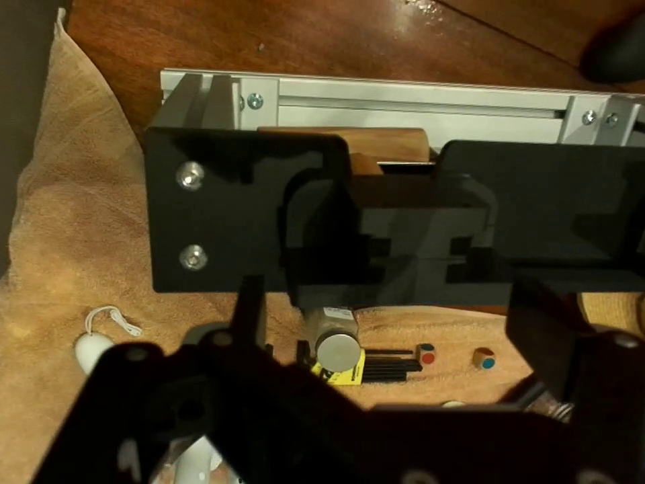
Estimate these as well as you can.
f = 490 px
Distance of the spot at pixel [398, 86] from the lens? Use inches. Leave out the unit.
17.5
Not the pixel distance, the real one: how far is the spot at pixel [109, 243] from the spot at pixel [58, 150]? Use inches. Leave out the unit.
4.1
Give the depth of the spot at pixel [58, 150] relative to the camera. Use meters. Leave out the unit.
0.430
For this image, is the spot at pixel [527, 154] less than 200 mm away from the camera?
No
